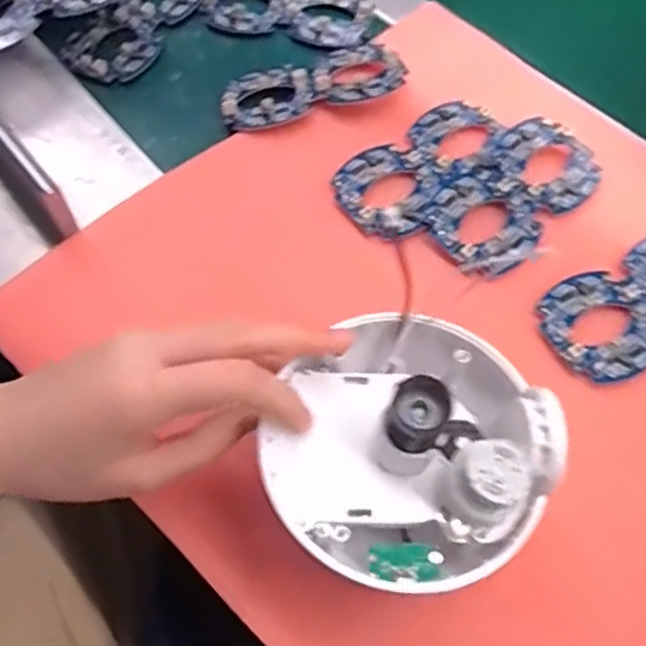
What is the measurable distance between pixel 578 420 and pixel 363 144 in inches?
8.52

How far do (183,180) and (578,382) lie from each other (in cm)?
26.0

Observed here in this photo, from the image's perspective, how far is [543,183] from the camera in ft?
1.42

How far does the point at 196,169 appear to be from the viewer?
16.54 inches

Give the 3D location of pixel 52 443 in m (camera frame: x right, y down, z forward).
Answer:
(-0.109, 0.048, 0.273)

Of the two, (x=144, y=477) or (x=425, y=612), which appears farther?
(x=425, y=612)

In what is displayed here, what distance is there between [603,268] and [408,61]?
0.633ft

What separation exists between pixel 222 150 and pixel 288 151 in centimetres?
4.2

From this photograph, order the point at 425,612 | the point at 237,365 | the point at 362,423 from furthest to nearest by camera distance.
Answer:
the point at 425,612 > the point at 362,423 > the point at 237,365

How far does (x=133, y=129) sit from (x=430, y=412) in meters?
0.32

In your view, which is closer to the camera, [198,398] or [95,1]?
[198,398]

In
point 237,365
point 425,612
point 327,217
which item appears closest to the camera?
point 237,365

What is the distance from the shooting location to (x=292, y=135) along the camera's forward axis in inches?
17.44

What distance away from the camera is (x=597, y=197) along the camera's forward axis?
43.3 centimetres

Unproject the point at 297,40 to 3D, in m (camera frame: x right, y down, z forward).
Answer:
(-0.019, -0.210, 0.504)

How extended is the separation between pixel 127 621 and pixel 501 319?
0.38 m

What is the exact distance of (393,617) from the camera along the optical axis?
13.86 inches

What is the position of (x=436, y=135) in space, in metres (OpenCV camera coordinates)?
(0.075, -0.125, 0.451)

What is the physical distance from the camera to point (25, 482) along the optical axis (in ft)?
0.93

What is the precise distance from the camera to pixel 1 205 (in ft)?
1.37

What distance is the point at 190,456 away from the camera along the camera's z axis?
0.29 m

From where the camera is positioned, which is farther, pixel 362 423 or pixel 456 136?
pixel 456 136

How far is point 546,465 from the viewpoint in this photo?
268 millimetres
